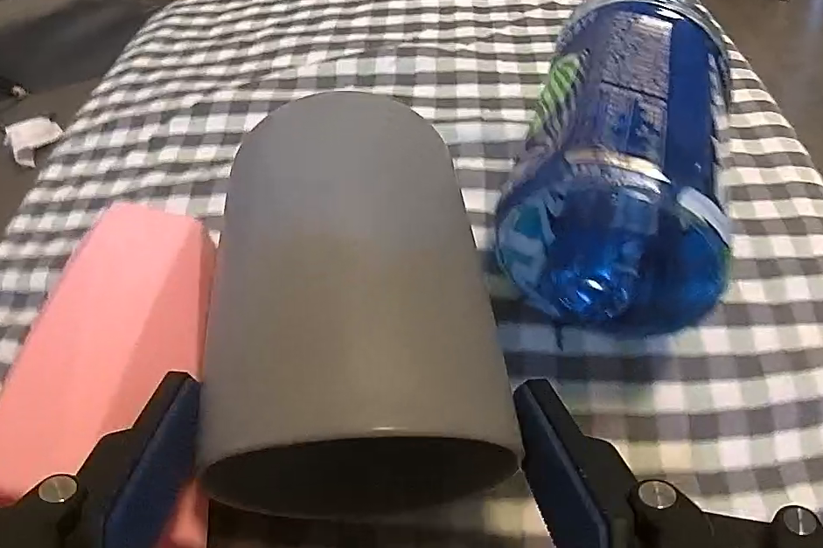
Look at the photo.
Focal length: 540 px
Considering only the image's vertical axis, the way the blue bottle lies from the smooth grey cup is up.
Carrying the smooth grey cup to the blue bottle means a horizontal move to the right in the frame.
